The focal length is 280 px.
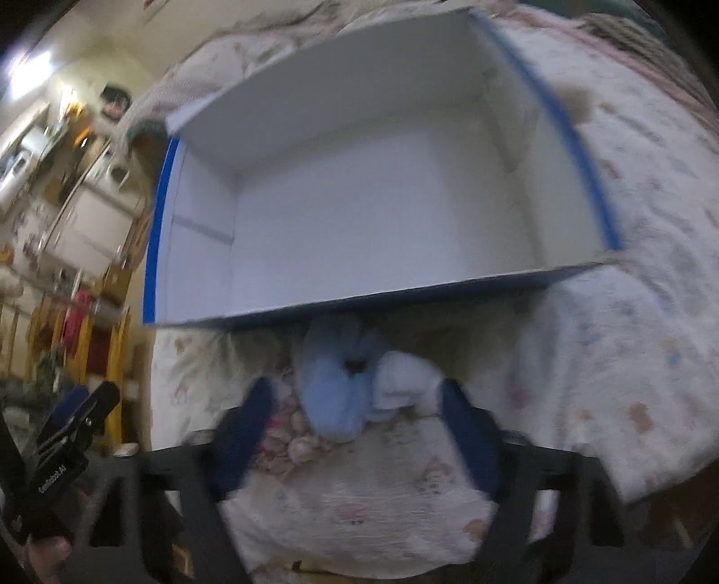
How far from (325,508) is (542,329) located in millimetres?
227

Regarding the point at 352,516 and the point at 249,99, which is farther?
the point at 249,99

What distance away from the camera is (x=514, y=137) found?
0.571ft

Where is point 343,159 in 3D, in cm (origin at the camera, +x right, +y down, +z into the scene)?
(-1.5, -16.6, 26.9)

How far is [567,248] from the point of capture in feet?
0.457

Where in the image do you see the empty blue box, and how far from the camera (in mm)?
(360,201), 257 mm

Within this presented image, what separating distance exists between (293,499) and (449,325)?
0.662 ft

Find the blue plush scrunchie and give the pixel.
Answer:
(335, 382)

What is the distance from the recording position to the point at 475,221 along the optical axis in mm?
217

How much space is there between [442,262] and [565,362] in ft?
0.427

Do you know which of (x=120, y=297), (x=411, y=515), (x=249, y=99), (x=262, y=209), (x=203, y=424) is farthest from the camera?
(x=120, y=297)

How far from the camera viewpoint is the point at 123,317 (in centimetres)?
113.1

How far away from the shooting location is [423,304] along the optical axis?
8.73 inches

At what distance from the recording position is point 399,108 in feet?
0.801

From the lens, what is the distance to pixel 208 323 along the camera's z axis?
7.67 inches

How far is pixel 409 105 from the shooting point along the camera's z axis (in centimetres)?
23.9

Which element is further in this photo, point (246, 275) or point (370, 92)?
point (246, 275)

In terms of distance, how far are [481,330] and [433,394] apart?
6.7 cm

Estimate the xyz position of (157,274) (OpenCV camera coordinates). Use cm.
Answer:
(-18.7, -3.5, 20.8)
